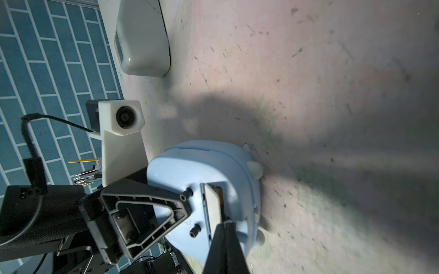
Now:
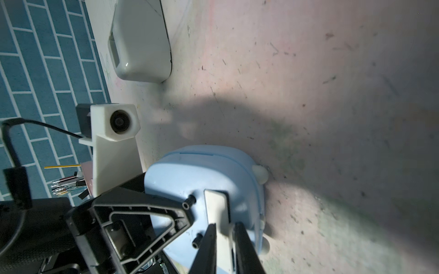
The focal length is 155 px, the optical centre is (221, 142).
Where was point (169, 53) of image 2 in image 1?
[167, 47]
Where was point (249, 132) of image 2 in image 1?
[235, 113]
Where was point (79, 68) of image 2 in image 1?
[96, 71]
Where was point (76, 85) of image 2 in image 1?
[94, 87]
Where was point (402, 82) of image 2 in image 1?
[356, 45]
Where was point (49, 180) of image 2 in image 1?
[72, 174]
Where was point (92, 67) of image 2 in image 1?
[108, 70]
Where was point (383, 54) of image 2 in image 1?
[339, 21]
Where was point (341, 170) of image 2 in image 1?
[313, 139]
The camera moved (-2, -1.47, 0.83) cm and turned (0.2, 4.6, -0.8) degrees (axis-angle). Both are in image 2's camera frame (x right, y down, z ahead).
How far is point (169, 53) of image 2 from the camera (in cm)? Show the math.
In image 1: (167, 47)
Lens distortion: small, but non-square pixels can throw off triangulation
Estimated depth ≈ 17.5 cm
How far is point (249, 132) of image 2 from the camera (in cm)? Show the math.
In image 1: (235, 113)
Lens distortion: small
Corrected for the turn = (235, 113) rotated by (-0.2, -4.6, 0.8) degrees = (223, 114)
Shift in x = 223 - 249 = -26 px
Pixels from centre = 223 - 221 = 2 px
Depth = (focal length × move right - pixels from centre × move ahead) / shift = (155 × (-2) - 2 × 0.83) / (-26) = (-310 - 1.66) / (-26) = -311.66 / (-26) = 12.0 cm
